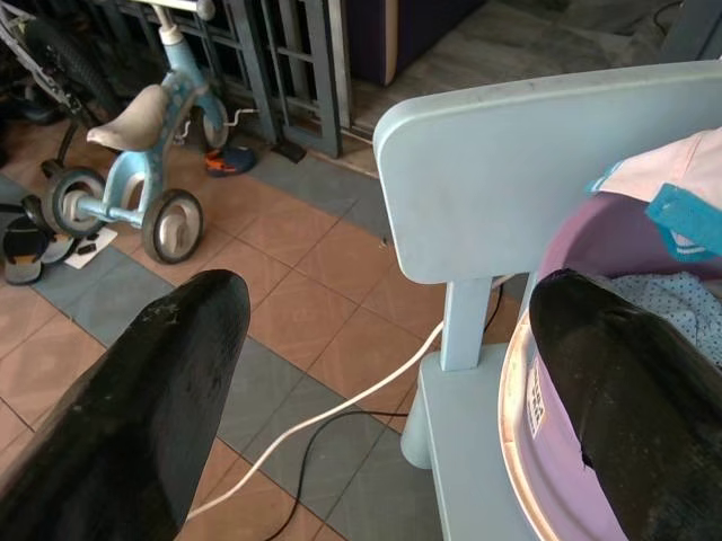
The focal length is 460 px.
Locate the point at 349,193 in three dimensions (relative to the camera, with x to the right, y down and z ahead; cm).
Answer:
(-3.7, -19.1, 115.1)

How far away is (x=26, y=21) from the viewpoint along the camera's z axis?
1.104 m

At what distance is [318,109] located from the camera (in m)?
1.134

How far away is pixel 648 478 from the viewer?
6.5 cm

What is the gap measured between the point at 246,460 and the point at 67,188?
0.734 metres

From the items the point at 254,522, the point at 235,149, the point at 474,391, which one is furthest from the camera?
the point at 235,149

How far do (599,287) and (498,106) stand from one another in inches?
10.99

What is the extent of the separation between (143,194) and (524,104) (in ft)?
3.003

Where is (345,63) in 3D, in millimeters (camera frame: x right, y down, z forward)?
(-47, -526, 1168)

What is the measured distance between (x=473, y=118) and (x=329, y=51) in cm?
80.9

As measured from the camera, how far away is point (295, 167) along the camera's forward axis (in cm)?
121.3

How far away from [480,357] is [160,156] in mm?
852

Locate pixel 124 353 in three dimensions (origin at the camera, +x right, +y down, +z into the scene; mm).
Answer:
(-34, 12, 64)

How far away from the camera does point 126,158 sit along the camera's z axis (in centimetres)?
102.6

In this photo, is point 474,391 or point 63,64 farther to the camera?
point 63,64

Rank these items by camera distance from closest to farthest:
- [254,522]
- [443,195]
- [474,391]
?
[443,195] → [474,391] → [254,522]

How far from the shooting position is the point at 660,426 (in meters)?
0.062

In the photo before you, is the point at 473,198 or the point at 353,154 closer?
the point at 473,198

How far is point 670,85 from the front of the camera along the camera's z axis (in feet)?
1.094

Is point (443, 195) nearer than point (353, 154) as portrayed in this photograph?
Yes

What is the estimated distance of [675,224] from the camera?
32.0 centimetres

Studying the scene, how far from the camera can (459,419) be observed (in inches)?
21.41

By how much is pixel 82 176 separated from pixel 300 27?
0.607 m
